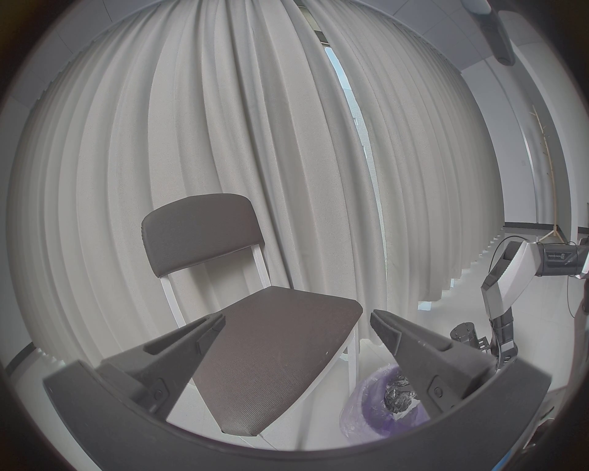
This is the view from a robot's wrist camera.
Looking at this photo, what's the depth of the spot at pixel (310, 161)?
=> 22.0 in.
The spot at pixel (289, 110) vs the spot at pixel (426, 306), which is nearer the lens?
=> The spot at pixel (289, 110).
Along the viewing direction, how far away is the spot at pixel (199, 142)?
=> 20.6 in.
How far from the camera would you say the spot at pixel (431, 288) is?
=> 30.1 in.
The spot at pixel (408, 121) is how far from the camera?
=> 25.2 in.
Say how far the spot at pixel (322, 167) is from the spot at pixel (310, 161).
=> 2.1 in.
